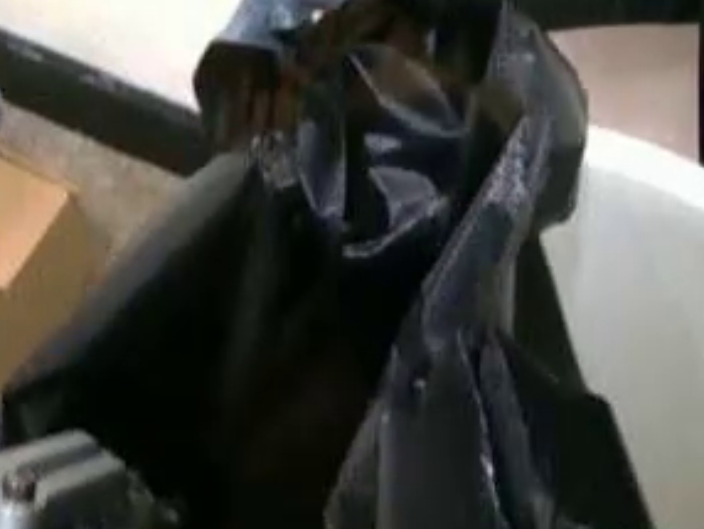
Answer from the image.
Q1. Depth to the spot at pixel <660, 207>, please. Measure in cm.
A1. Roughly 23.7 cm.

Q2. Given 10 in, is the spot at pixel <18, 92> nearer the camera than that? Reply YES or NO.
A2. NO

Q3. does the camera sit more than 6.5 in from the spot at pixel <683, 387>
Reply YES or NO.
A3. YES

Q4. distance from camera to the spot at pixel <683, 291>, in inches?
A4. The depth is 9.6 in.

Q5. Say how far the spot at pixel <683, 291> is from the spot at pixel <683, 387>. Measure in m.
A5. Approximately 0.027 m.

